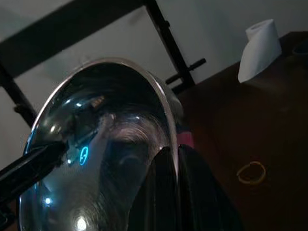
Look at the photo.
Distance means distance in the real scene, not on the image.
**Question:** how far the spot at pixel (83, 122) from the spot at pixel (187, 168)
**Answer:** 0.135 m

**Question:** Need depth of the spot at pixel (187, 168) from the camera.
**Answer:** 0.086 m

**Question:** Check: the spot at pixel (76, 214) nearer than 0.1 m to camera?
**Answer:** no

**Question:** What's the straight distance from the spot at pixel (145, 132) over to the spot at pixel (305, 73)?
**Answer:** 0.472 m

**Question:** Which of the spot at pixel (305, 73) and the spot at pixel (54, 132) is at the front, depth-wise?
**Answer:** the spot at pixel (54, 132)

